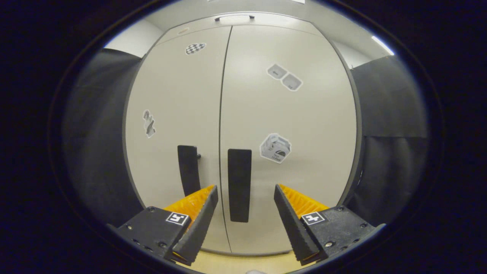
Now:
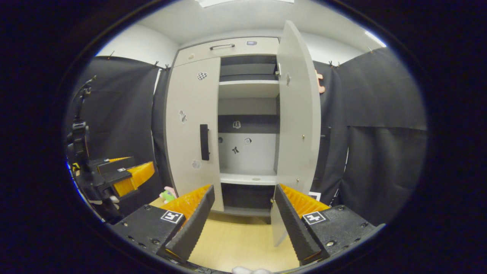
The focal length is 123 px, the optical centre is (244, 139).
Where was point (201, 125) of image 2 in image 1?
[183, 149]
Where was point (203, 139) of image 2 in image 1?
[189, 183]
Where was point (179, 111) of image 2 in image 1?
[144, 113]
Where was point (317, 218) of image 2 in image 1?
on the gripper
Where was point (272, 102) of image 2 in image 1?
hidden
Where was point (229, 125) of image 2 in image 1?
hidden
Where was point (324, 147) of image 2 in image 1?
hidden
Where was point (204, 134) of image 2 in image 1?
[191, 171]
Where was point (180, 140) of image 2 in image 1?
[148, 171]
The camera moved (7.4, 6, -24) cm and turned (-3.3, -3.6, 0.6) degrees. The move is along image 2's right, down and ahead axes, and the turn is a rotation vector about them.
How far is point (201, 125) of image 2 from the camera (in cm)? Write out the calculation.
Same point in image 1: (183, 149)
Lens distortion: too large to triangulate
Depth by eye: about 39.0 cm
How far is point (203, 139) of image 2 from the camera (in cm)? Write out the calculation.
Same point in image 1: (189, 183)
Lens distortion: too large to triangulate
Depth by eye: about 39.8 cm
